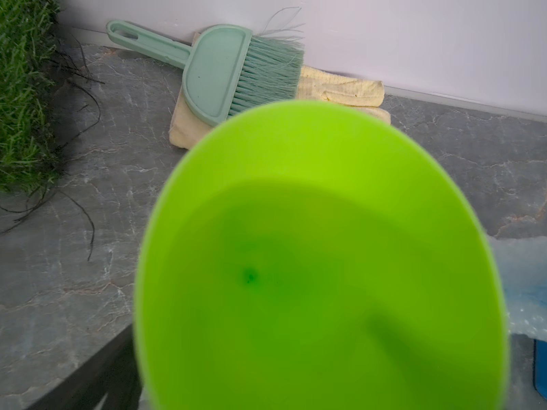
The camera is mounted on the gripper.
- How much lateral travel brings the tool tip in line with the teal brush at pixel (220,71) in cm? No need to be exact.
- Left by 4cm
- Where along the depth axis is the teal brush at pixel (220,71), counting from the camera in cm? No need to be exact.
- 23cm
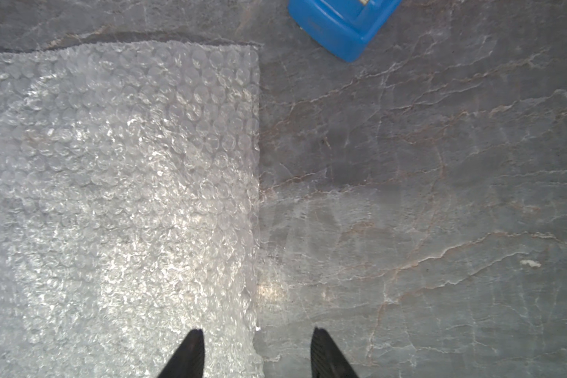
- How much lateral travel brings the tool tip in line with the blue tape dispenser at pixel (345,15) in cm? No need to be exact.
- Right by 4cm
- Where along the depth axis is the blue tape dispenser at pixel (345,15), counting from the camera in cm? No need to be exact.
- 13cm
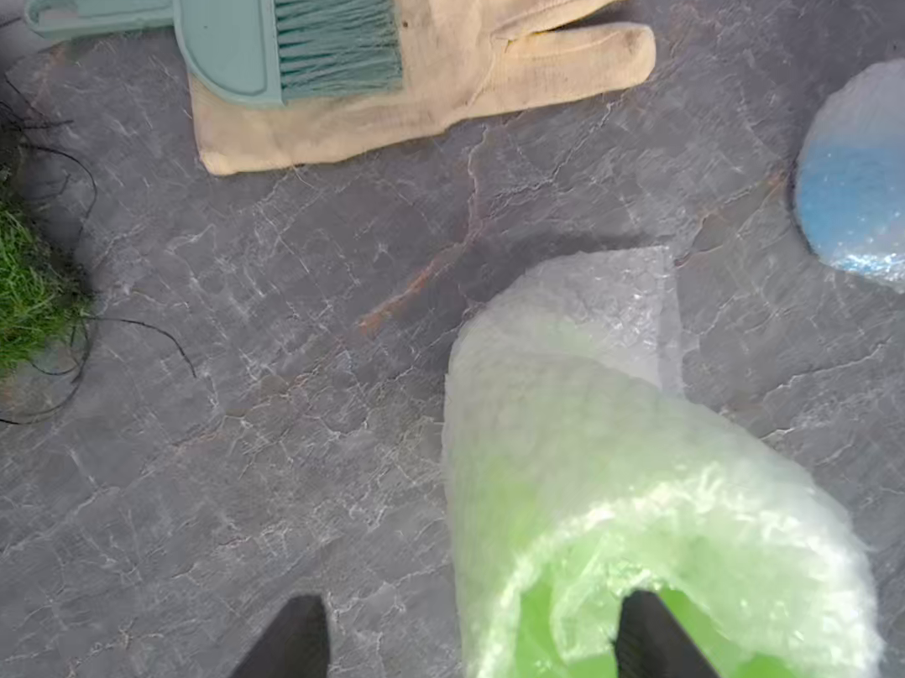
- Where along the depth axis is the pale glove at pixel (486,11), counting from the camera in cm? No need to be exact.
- 30cm
